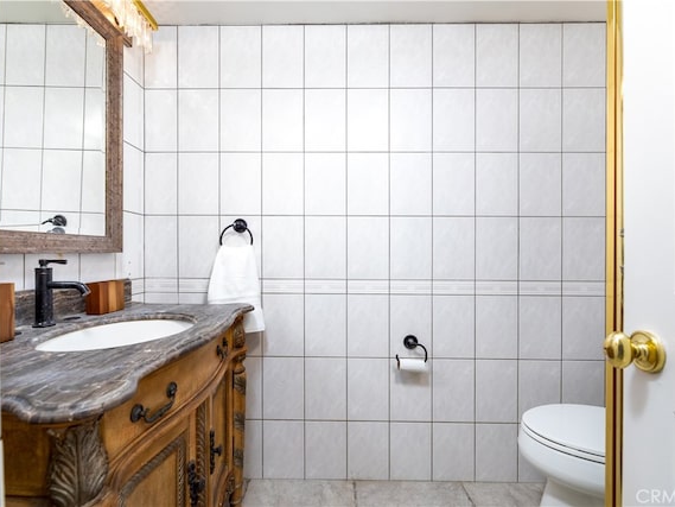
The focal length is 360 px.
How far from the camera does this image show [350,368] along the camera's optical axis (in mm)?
1677

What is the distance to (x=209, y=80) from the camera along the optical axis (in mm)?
1655

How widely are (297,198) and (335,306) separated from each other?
53 centimetres

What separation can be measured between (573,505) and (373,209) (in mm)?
1306

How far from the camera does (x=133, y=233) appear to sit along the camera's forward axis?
1579mm

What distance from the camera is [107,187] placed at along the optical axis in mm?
1399

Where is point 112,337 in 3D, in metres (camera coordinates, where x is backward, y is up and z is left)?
(-1.14, -0.27, 0.72)

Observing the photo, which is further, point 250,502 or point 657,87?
point 250,502

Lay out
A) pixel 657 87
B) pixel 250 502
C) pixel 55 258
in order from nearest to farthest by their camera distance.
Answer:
1. pixel 657 87
2. pixel 55 258
3. pixel 250 502

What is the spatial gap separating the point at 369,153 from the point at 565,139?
0.89 m

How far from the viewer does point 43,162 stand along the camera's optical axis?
111 centimetres

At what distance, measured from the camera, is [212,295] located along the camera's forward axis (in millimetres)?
1556

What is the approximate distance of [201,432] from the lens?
3.37ft

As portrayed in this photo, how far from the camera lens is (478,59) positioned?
1.66 metres

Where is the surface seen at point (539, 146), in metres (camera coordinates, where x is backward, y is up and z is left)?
(-1.66, 0.49, -0.92)

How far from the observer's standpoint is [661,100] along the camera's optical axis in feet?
1.72

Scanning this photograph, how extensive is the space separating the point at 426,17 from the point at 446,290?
1232mm

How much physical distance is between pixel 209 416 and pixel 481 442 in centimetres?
127

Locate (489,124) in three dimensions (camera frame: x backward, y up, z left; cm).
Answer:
(-166, 59, -69)

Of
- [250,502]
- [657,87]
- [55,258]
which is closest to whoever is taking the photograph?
[657,87]

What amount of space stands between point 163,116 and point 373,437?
1775 mm

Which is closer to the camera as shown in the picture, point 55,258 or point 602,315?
point 55,258

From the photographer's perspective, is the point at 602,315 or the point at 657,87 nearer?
the point at 657,87
